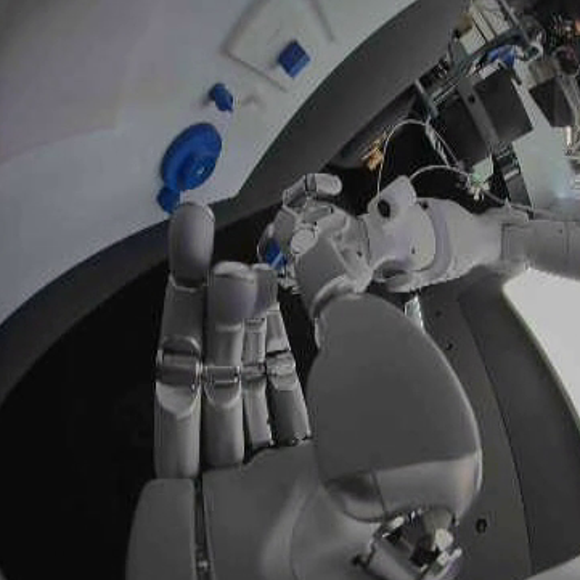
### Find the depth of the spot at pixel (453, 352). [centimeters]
161.3 centimeters

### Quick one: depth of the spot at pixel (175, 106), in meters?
0.125 meters

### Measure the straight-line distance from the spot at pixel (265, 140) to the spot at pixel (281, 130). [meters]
0.033 meters

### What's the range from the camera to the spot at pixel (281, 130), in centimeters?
28.4 centimeters

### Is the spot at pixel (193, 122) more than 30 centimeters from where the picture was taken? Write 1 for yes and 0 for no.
0

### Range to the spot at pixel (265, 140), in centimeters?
26.9 centimeters

